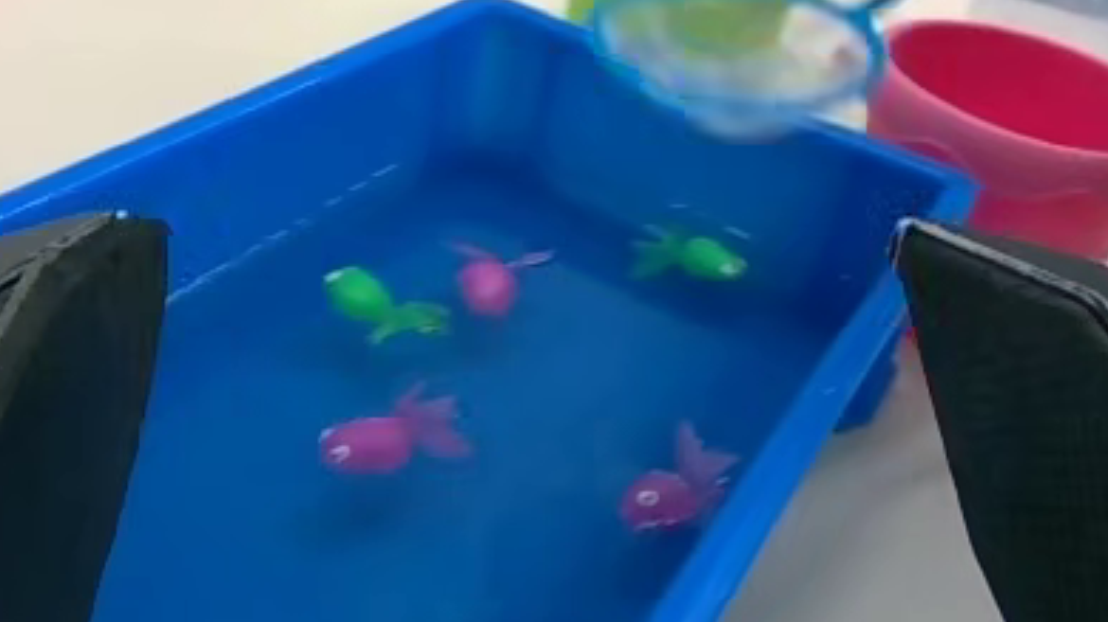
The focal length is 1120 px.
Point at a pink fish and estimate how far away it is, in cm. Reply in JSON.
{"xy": [373, 444], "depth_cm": 28.2}
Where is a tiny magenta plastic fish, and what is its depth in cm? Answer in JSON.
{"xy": [487, 276], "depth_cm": 35.0}
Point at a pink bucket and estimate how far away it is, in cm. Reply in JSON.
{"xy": [1075, 177], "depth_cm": 31.4}
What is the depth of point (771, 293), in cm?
35.6
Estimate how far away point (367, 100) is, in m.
0.35
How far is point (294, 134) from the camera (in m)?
0.32
